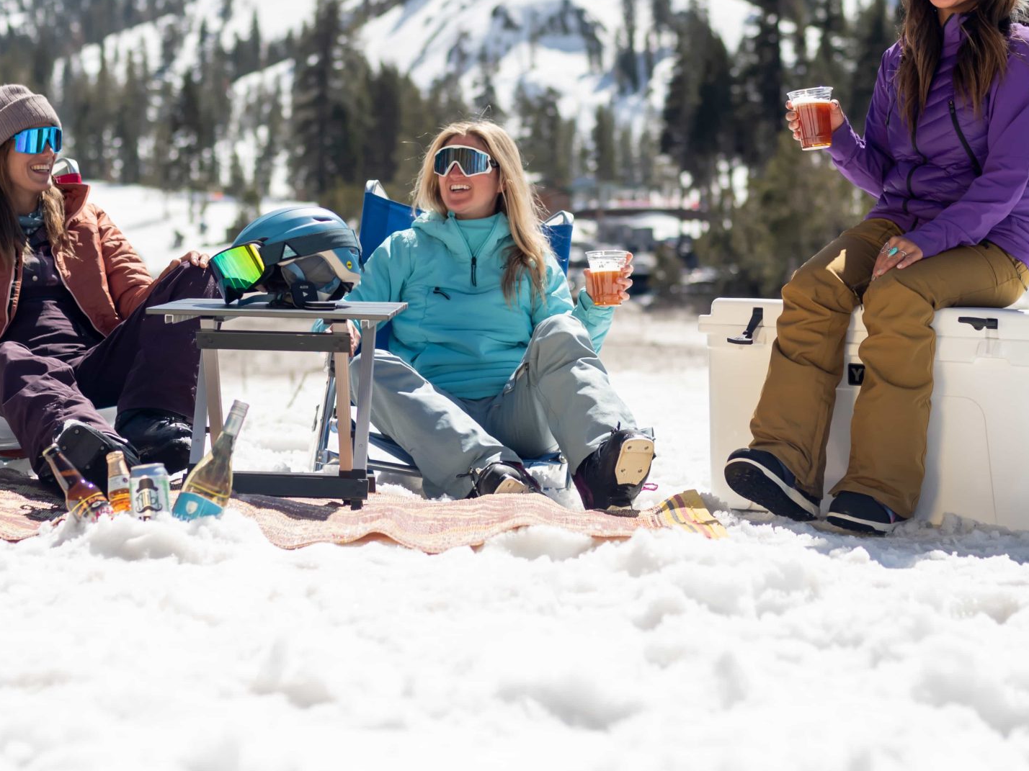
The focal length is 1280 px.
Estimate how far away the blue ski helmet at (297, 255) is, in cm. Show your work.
Edge pixels: (235, 242), (358, 242)
Actual size ≈ 31.1 cm
Size in the image = 358 − 235 = 123 px
Depth = focal length × actual size ÷ size in the image = 1280 × 31.1 ÷ 123 = 323.6 cm
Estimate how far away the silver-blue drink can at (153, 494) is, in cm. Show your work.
Edge pixels: (151, 463), (151, 517)
Actual size ≈ 12.8 cm
Size in the image = 517 − 463 = 54 px
Depth = focal length × actual size ÷ size in the image = 1280 × 12.8 ÷ 54 = 303.4 cm
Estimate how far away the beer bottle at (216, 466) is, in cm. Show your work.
Edge pixels: (244, 401), (185, 520)
Actual size ≈ 31.1 cm
Size in the image = √((244 − 185)² + (520 − 401)²) = 133 px
Depth = focal length × actual size ÷ size in the image = 1280 × 31.1 ÷ 133 = 299.3 cm
